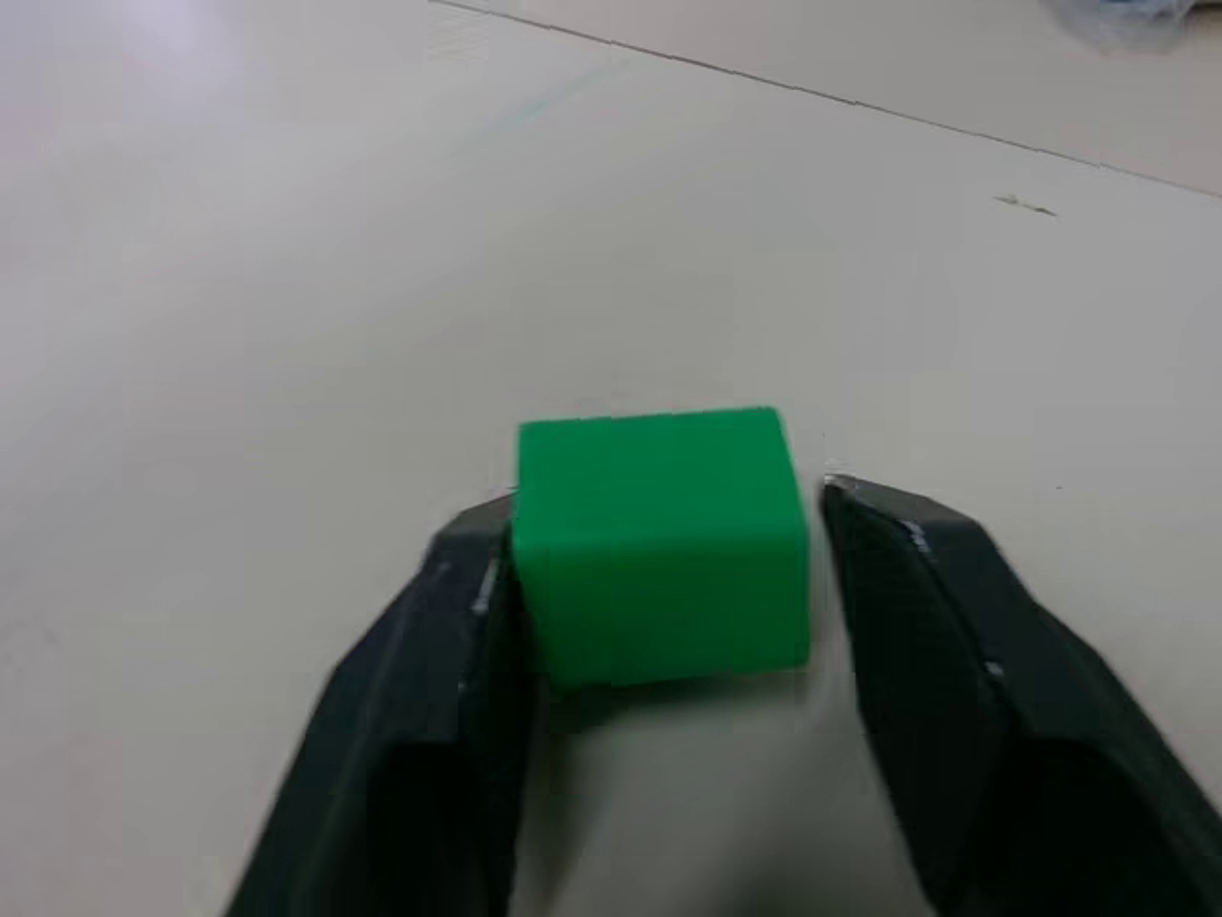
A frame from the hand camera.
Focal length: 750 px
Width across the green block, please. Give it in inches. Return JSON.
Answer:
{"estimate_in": 1}
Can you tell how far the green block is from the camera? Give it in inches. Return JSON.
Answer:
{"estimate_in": 3}
